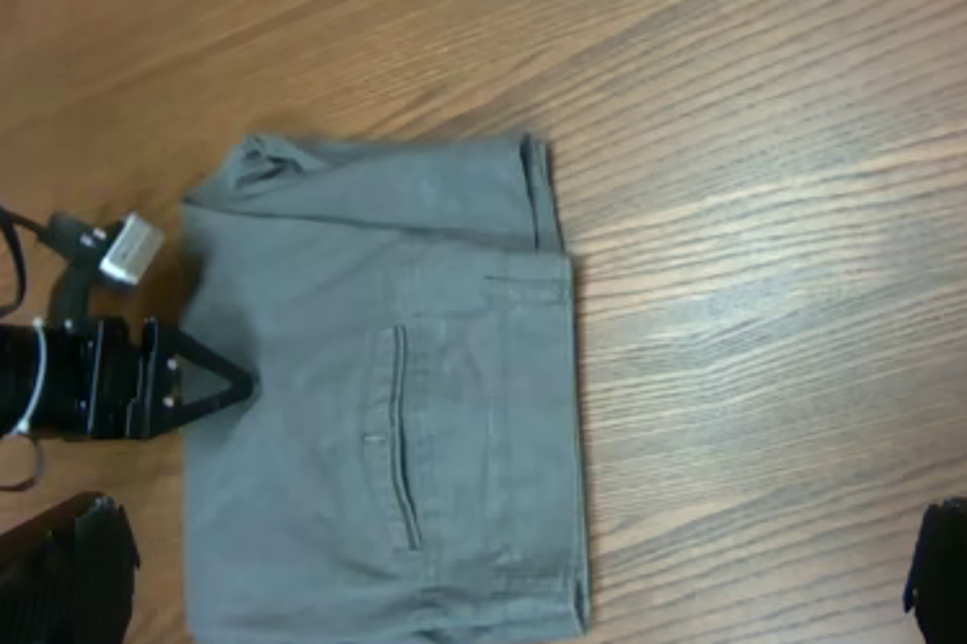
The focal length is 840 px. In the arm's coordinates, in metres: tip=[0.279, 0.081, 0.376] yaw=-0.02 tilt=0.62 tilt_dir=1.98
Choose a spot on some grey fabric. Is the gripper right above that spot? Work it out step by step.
Grey fabric: pixel (389, 508)
Going straight down, the gripper lands at: (725, 387)
Offset right in the picture: about -0.190 m
Offset up in the picture: about -0.073 m
Picture right, in the arm's axes = (cos(yaw), sin(yaw)) = (cos(-0.02), sin(-0.02)) = (1.000, -0.020)
Picture up, in the arm's axes = (-sin(yaw), cos(yaw)) = (0.020, 1.000)
Move = offset right * picture right + offset up * picture up = -0.190 * (1.000, -0.020) + (-0.073) * (0.020, 1.000) = (-0.191, -0.069) m
New position = tip + move = (0.279, 0.081) + (-0.191, -0.069) = (0.088, 0.012) m
Distance to move = sqrt((-0.191)^2 + (-0.069)^2) = 0.203 m
Lined up (within 0.02 m)? 0.203 >= 0.02, so no
